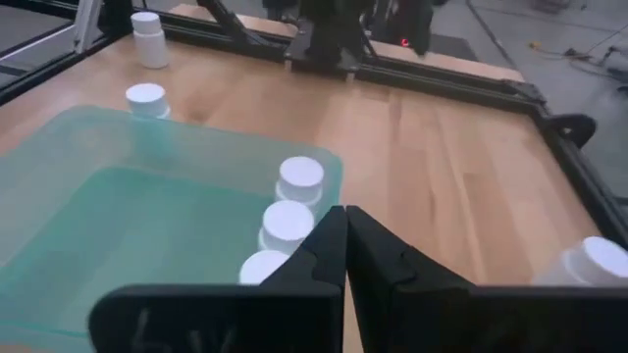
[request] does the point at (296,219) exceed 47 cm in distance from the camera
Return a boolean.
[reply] False
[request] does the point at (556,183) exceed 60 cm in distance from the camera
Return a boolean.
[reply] False
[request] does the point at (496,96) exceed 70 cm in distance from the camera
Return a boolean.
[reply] False
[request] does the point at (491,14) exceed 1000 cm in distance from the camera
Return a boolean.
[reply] False
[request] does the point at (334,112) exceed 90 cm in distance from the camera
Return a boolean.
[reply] False
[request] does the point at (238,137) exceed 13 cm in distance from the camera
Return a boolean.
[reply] True
